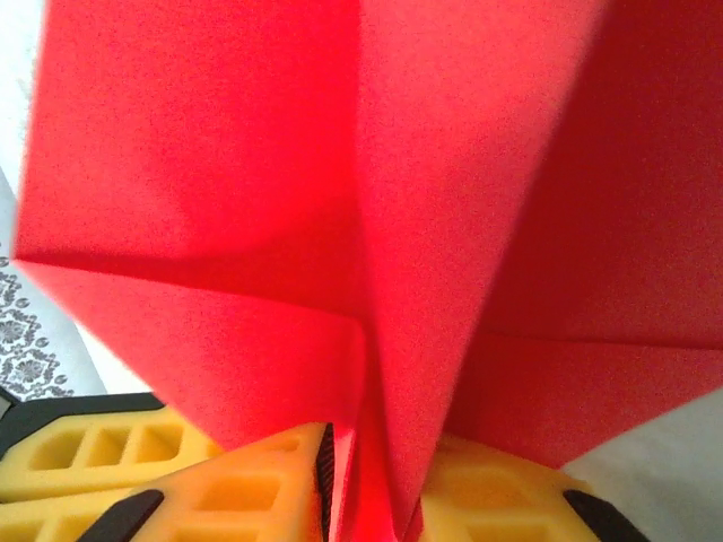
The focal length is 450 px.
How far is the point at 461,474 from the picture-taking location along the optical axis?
0.070 meters

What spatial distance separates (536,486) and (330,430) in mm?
38

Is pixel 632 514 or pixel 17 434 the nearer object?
pixel 632 514

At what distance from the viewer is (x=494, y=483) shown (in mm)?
69

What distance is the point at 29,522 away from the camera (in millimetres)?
91

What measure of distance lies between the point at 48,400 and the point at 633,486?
0.442ft

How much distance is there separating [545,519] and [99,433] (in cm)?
10.2

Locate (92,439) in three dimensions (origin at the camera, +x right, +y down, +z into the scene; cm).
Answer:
(-6.5, 4.0, 10.6)

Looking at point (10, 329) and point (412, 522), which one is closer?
point (412, 522)

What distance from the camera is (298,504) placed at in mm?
61

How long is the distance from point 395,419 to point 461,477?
14 millimetres

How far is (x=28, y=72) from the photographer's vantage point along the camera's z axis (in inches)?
10.06

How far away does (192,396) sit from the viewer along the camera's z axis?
96 millimetres

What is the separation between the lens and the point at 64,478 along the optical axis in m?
0.098

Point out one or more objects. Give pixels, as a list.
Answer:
- red paper (281, 168)

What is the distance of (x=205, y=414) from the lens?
9.8cm

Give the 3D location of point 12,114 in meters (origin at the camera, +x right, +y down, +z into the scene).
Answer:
(-0.274, -0.127, 0.345)

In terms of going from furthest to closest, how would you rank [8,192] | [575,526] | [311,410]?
[8,192] → [311,410] → [575,526]
